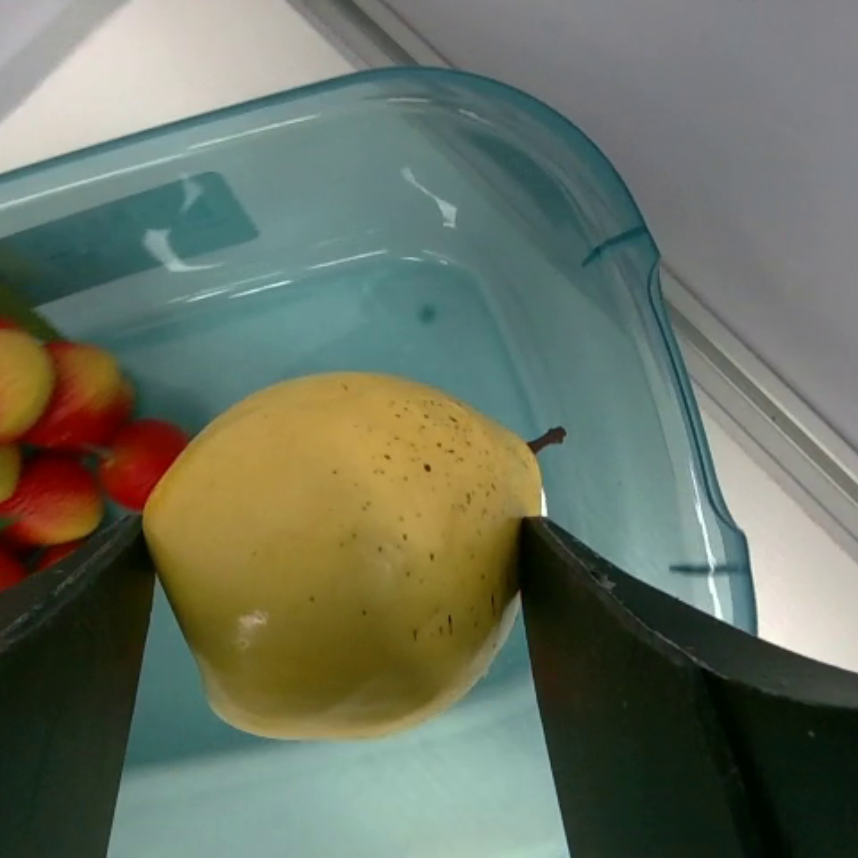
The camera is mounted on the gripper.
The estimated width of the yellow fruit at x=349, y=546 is 8 cm.
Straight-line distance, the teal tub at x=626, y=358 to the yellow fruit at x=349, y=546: 14 cm.
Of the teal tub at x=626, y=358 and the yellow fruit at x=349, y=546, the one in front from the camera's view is the yellow fruit.
